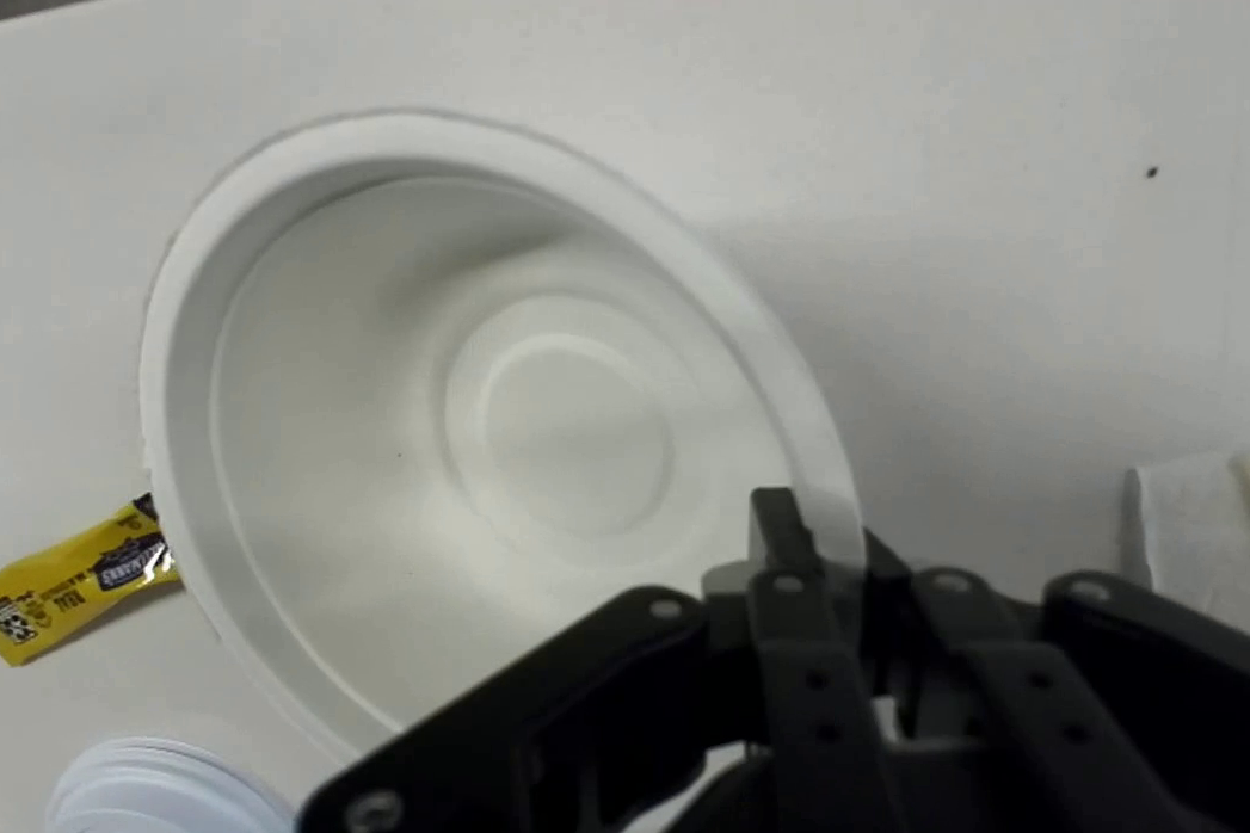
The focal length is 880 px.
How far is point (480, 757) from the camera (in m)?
0.09
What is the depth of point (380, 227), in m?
0.18
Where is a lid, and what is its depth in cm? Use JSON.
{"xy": [147, 801], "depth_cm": 29.2}
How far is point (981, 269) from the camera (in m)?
0.21
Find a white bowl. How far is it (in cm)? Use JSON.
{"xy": [481, 398], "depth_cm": 21.3}
